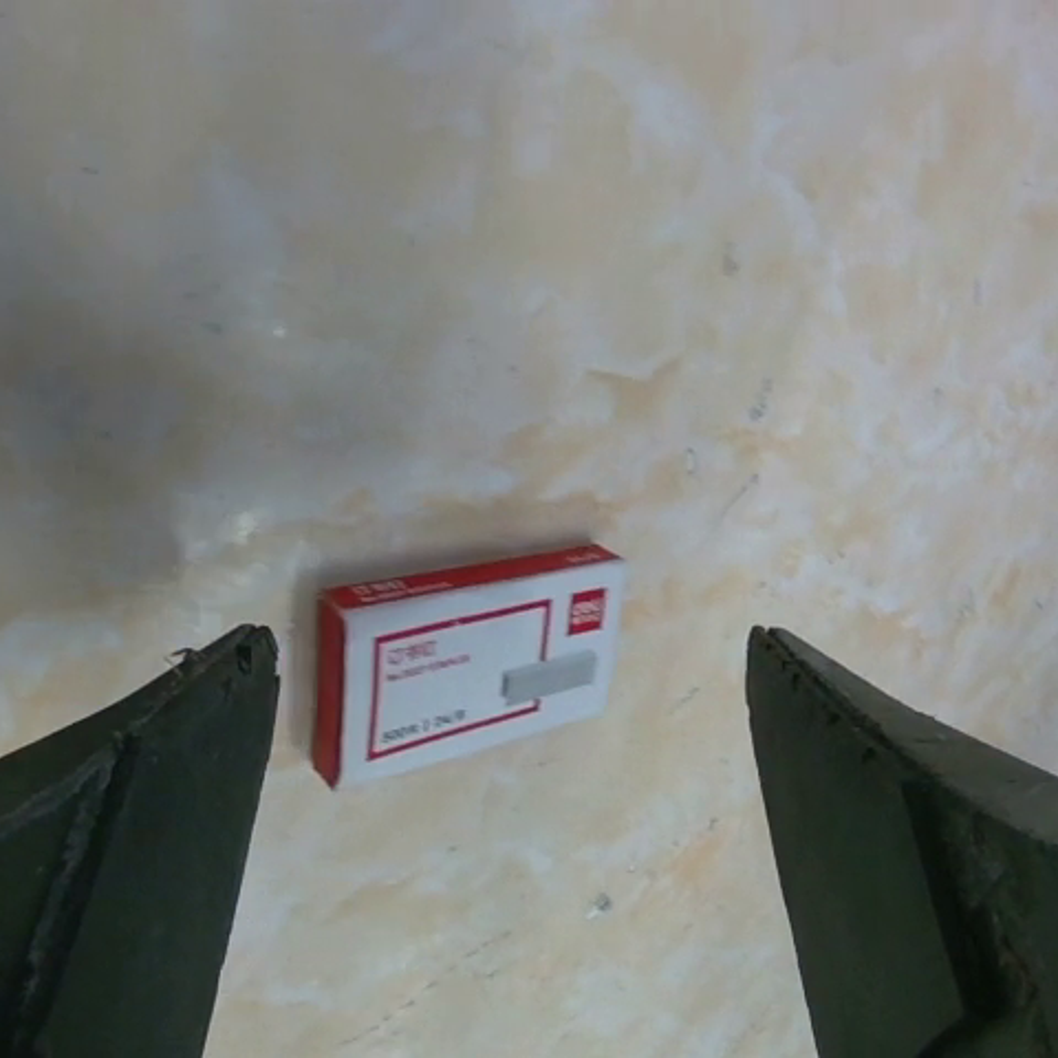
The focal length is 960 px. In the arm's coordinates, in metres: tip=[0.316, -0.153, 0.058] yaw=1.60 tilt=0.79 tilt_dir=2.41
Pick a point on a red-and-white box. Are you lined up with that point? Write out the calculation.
Red-and-white box: pixel (463, 651)
Where the gripper would land if lowered straight down: (383, 571)
Gap right in the image ≈ 0.014 m
Gap up in the image ≈ -0.017 m
Image right, in the arm's axes = (cos(yaw), sin(yaw)) = (cos(1.60), sin(1.60)) = (-0.029, 1.000)
Image up, in the arm's axes = (-sin(yaw), cos(yaw)) = (-1.000, -0.029)
Move = gap right * image right + gap up * image up = 0.014 * (-0.029, 1.000) + (-0.017) * (-1.000, -0.029) = (0.017, 0.014) m
New position = tip + move = (0.316, -0.153) + (0.017, 0.014) = (0.333, -0.139) m
Length of the move = sqrt(0.017^2 + 0.014^2) = 0.022 m
Lined up (within 0.02 m)? 0.022 >= 0.02, so no
